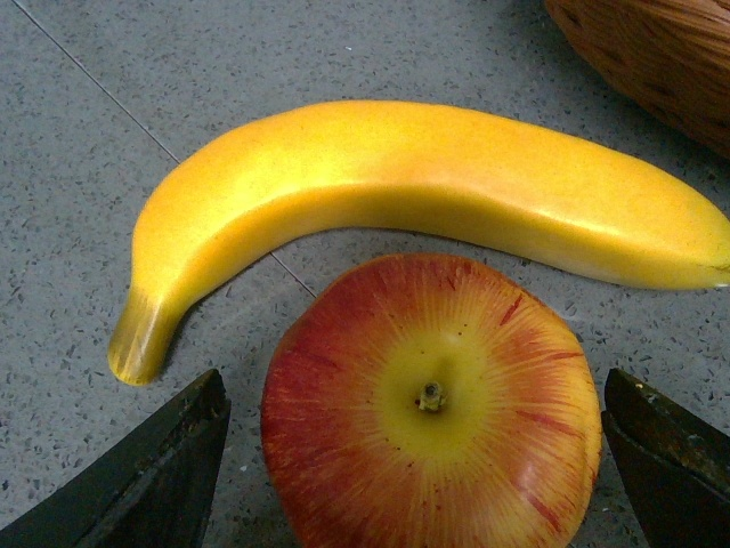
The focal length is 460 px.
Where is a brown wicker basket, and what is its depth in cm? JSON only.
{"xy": [659, 50], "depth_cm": 13.4}
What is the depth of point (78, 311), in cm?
16.0
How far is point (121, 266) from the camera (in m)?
0.166
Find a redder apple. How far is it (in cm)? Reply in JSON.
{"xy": [431, 416], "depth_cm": 8.0}
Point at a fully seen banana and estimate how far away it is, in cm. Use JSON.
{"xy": [528, 191], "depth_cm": 12.9}
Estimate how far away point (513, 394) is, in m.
0.078
